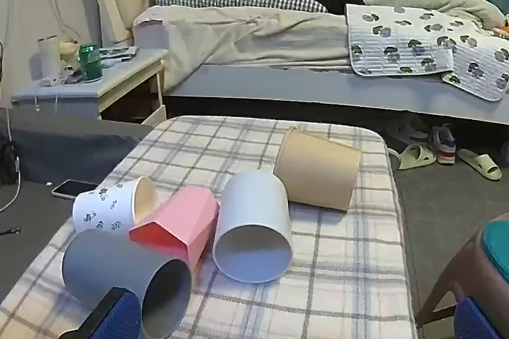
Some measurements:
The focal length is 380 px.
> If the photo were rotated 90 degrees counterclockwise, would the phone appear below or above the tan cup?
below
> If I drag the tan cup straight toward the phone, which way does it move in the image, left or right?
left
> Does the phone fall short of being as far from the camera as the tan cup?
no
> Moving straight at a fixed speed, which of the tan cup or the phone would take the camera fewer seconds to touch?
the tan cup
